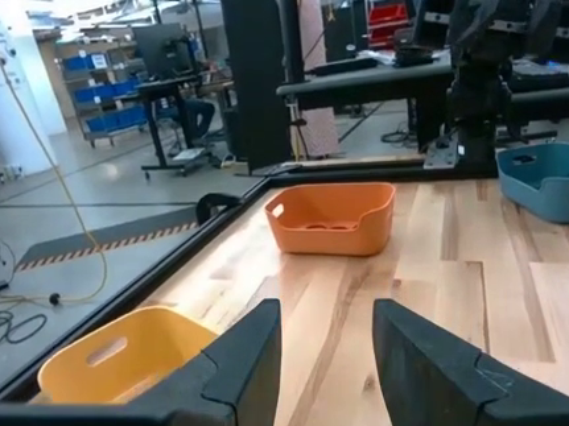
width of the orange basket at (328,218) - 14.6 centimeters
camera range to the yellow basket at (124,356) - 34.4 centimeters
the blue basket at (565,166) to the orange basket at (328,218) straight line - 33.5 centimeters
